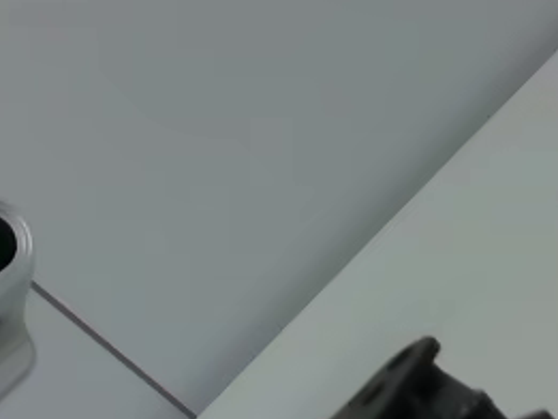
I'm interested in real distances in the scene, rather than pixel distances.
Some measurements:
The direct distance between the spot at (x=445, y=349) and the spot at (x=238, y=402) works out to 6 inches.
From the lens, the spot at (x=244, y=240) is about 29 inches away.
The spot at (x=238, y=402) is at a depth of 29 inches.
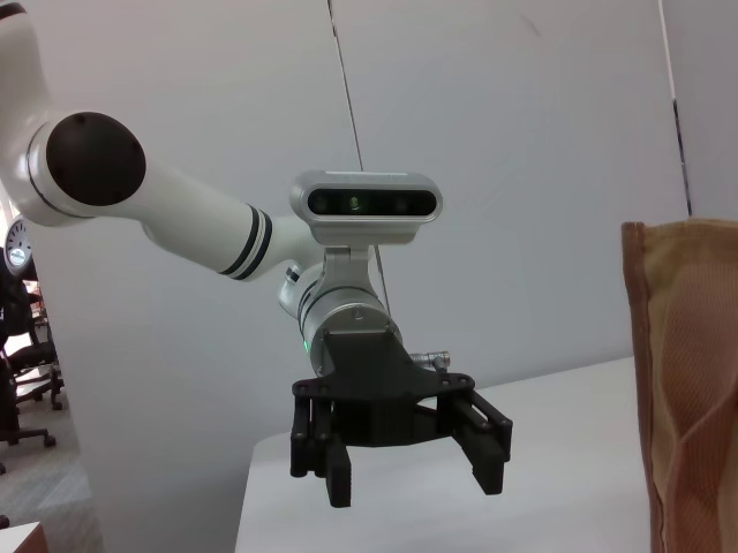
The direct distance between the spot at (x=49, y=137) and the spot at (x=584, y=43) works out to 25 inches.
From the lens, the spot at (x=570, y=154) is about 33 inches away.
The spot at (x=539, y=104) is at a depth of 33 inches.
